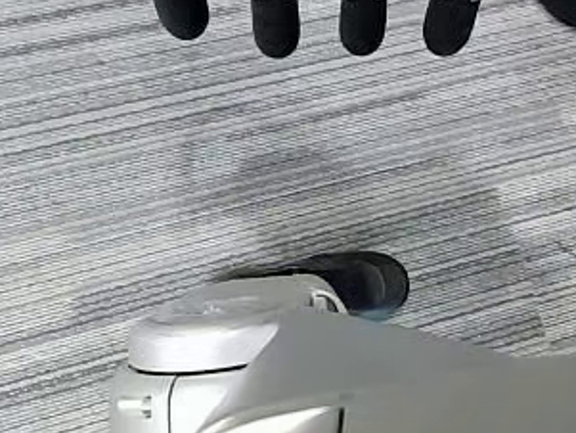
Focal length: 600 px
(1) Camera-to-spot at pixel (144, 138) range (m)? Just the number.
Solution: 0.585
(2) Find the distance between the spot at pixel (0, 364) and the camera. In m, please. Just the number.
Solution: 0.555
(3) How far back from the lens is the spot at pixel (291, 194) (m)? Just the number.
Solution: 0.587
